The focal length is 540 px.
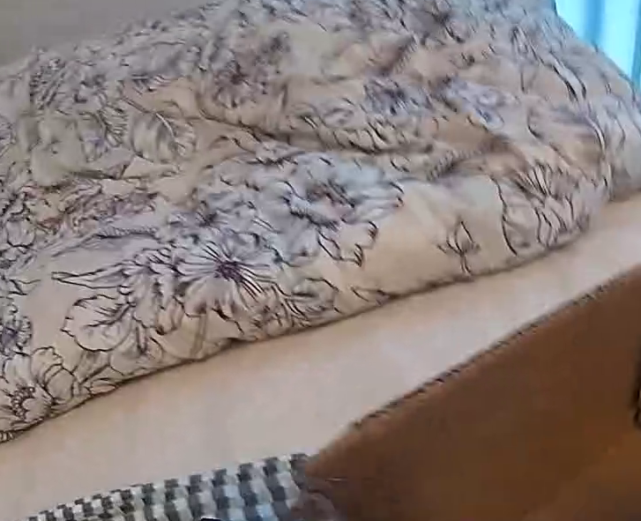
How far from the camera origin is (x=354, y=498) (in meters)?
0.181

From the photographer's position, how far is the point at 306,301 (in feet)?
1.436

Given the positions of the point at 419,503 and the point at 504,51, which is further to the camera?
the point at 504,51

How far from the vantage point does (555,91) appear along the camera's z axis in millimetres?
512

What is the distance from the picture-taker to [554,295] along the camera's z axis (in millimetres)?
434

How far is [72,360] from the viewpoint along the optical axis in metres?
0.421

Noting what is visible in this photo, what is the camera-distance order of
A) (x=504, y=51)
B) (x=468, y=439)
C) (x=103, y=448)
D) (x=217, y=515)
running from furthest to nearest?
(x=504, y=51)
(x=103, y=448)
(x=217, y=515)
(x=468, y=439)

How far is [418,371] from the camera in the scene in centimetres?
39.9

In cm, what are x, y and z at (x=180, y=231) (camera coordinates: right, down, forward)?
(-12.8, -3.0, 48.7)

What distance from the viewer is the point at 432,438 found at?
0.189 m

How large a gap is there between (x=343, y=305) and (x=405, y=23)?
37.6cm

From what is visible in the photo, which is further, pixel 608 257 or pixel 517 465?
pixel 608 257

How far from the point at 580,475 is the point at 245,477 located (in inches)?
8.46

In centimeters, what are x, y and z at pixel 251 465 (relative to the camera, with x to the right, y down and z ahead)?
(-5.0, 13.2, 34.2)

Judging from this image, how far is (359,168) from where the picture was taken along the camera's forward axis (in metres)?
0.496

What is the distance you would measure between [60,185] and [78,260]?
0.214 metres

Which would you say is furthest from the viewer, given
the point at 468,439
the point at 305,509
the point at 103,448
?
the point at 103,448

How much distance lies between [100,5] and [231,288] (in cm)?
81.0

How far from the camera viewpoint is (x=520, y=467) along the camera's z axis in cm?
23.7

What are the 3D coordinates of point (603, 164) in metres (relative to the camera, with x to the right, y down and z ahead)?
(0.245, -0.096, 0.436)

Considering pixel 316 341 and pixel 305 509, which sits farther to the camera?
pixel 316 341

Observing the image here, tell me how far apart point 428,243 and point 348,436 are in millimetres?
280

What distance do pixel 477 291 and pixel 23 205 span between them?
58.4 centimetres
